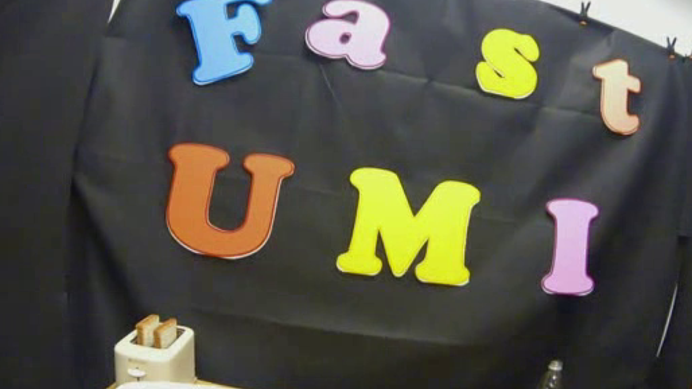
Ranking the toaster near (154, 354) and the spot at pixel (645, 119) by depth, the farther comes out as the spot at pixel (645, 119).
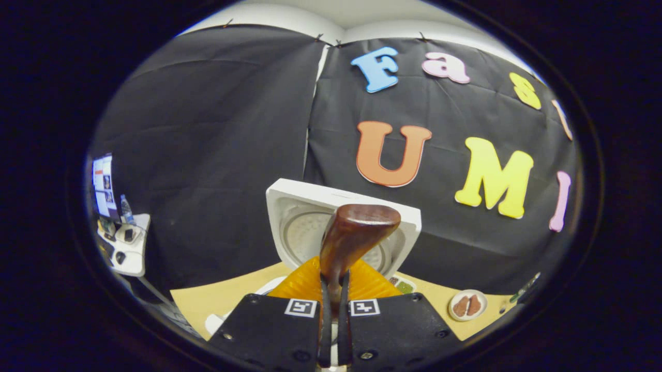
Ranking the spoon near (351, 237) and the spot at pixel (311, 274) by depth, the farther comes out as the spot at pixel (311, 274).
